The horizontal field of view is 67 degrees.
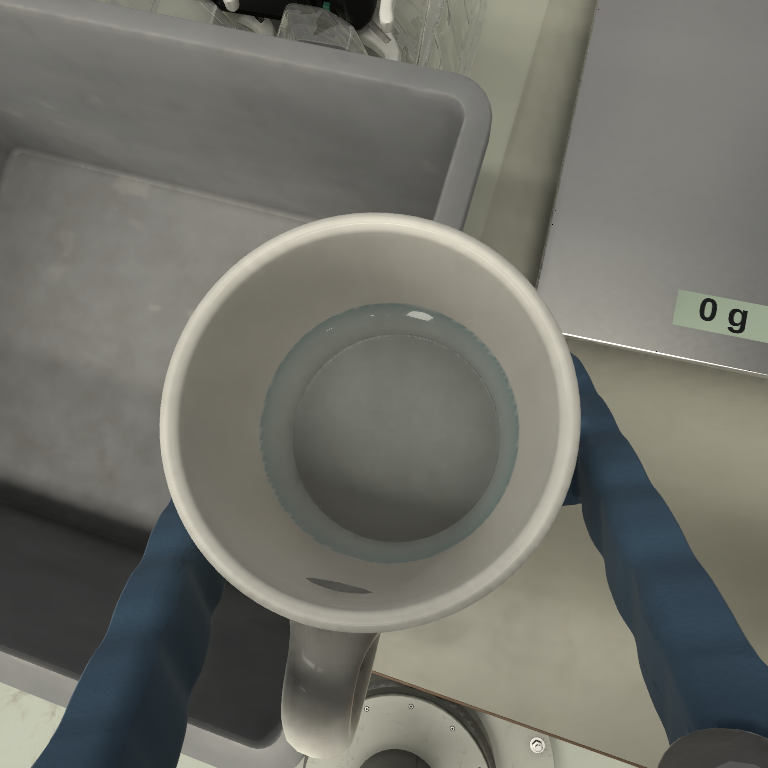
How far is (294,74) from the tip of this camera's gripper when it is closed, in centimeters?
18.4

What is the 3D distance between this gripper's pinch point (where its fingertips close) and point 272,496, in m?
0.04

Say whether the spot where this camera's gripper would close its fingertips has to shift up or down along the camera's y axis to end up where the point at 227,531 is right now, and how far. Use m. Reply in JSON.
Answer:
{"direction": "down", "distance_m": 0.018}

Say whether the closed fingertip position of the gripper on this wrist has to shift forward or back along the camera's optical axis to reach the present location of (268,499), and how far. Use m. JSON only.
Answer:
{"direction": "back", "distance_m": 0.027}

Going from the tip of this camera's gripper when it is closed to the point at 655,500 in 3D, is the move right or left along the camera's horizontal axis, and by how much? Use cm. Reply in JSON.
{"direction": "right", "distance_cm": 4.6}

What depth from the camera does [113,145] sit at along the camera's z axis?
16.21 inches

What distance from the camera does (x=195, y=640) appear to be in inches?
4.48

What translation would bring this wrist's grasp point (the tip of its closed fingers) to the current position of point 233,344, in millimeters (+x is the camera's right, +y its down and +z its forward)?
(-37, -20, -47)

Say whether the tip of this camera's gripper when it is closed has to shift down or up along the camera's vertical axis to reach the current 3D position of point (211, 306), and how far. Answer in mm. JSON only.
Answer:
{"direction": "up", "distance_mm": 26}

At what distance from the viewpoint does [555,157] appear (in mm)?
429

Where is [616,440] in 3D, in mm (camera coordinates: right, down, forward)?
(50, 12, 125)

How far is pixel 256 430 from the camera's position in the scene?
0.512 ft

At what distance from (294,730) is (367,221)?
0.10 meters

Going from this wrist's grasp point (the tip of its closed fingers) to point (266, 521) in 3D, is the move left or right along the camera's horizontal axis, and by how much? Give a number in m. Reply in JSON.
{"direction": "left", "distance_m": 0.031}

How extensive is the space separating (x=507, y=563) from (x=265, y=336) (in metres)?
0.08

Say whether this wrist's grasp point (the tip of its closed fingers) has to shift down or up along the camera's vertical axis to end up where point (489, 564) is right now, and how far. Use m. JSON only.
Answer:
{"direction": "down", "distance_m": 0.021}

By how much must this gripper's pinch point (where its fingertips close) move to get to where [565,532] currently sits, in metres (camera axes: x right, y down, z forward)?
(0.120, 0.089, 0.214)

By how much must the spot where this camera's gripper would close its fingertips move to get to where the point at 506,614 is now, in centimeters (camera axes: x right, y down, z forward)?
(7.9, 14.3, 21.1)

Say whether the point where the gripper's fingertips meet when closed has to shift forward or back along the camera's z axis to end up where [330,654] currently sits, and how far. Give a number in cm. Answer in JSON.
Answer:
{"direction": "back", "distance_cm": 6.5}

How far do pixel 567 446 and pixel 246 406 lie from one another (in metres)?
0.08
